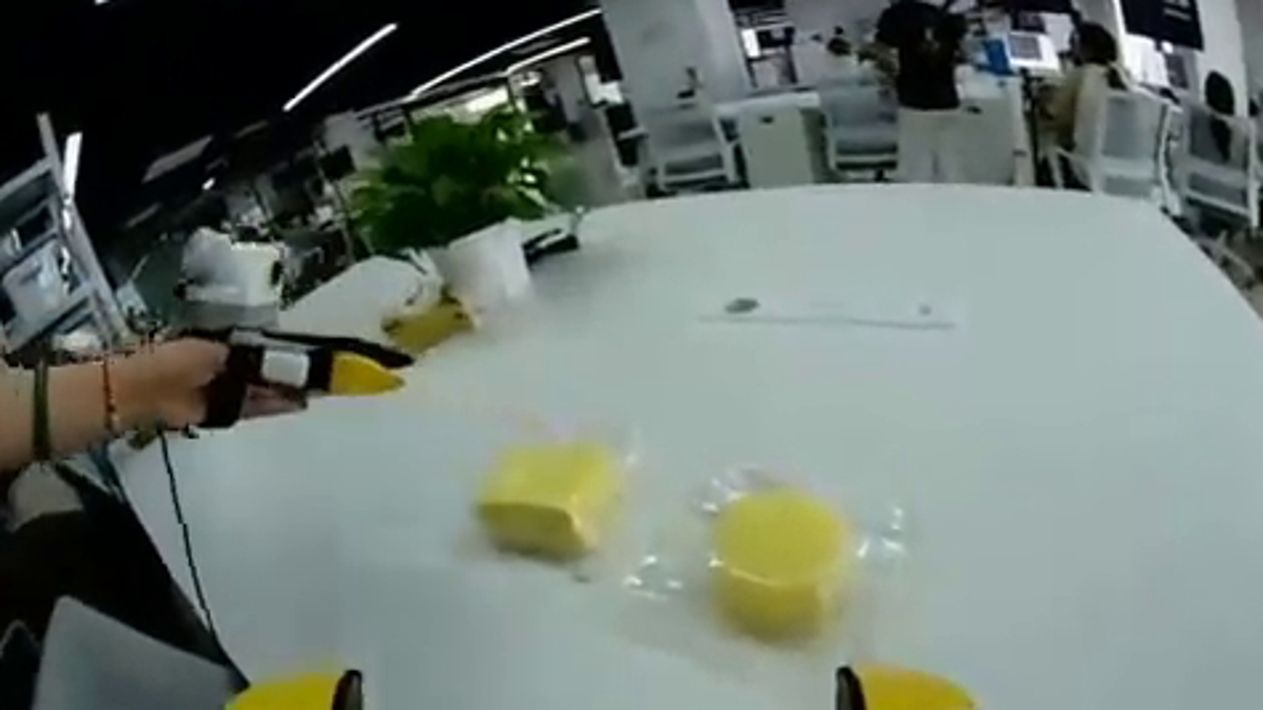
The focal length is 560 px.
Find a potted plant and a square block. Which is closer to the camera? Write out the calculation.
Potted plant: pixel (458, 187), depth: about 75.2 cm
Square block: pixel (549, 495), depth: about 37.7 cm
Comparison: 37.7 < 75.2
Answer: square block
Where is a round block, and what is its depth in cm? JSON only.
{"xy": [780, 559], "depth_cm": 27.9}
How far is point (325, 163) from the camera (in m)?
5.10
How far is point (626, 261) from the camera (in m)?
0.89
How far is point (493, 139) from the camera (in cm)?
76.9
